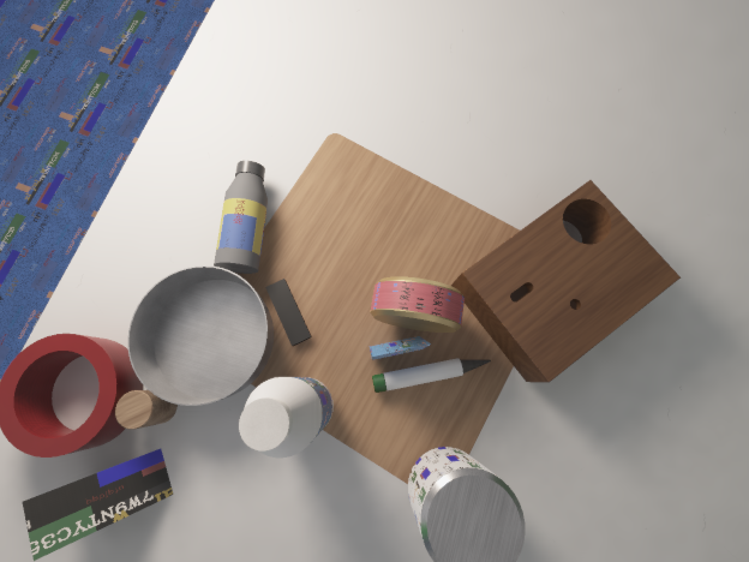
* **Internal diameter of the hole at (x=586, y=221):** 0.046 m
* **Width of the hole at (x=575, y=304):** 0.010 m
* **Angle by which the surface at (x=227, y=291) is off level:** 0°
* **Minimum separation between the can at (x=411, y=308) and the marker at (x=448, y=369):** 0.028 m
